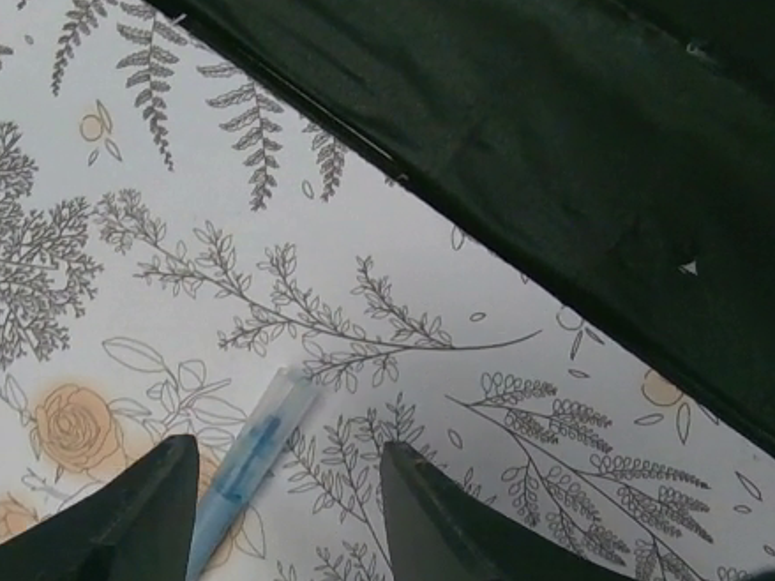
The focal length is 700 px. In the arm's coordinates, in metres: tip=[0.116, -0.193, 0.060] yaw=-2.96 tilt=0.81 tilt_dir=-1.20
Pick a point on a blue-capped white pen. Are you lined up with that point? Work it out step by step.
Blue-capped white pen: at (292, 392)
Spot straight below the gripper: (324, 417)
Offset right in the picture: about -0.008 m
Offset up in the picture: about 0.008 m
Picture right, in the arm's axes = (cos(yaw), sin(yaw)) = (cos(-2.96), sin(-2.96)) = (-0.984, -0.181)
Picture up, in the arm's axes = (-sin(yaw), cos(yaw)) = (0.181, -0.984)
Move = offset right * picture right + offset up * picture up = -0.008 * (-0.984, -0.181) + 0.008 * (0.181, -0.984) = (0.009, -0.006) m
Goal = tip + move = (0.116, -0.193) + (0.009, -0.006) = (0.125, -0.199) m
Length of the move = sqrt(0.009^2 + (-0.006)^2) = 0.011 m
Lined up (within 0.02 m)? 0.011 < 0.02, so yes
